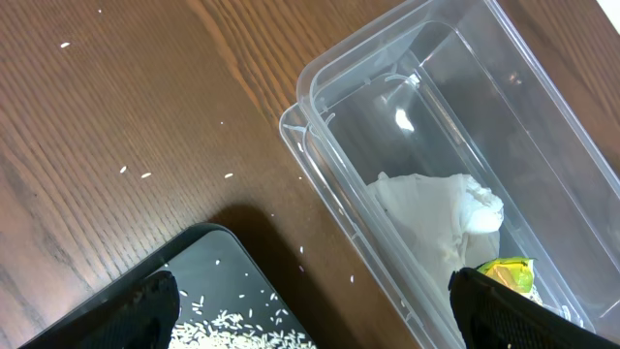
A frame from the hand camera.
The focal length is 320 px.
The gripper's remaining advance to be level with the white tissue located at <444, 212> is 0.143 meters.
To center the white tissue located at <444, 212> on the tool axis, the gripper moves 0.107 meters right and 0.066 meters down.
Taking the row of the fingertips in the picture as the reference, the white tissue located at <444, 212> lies above it.
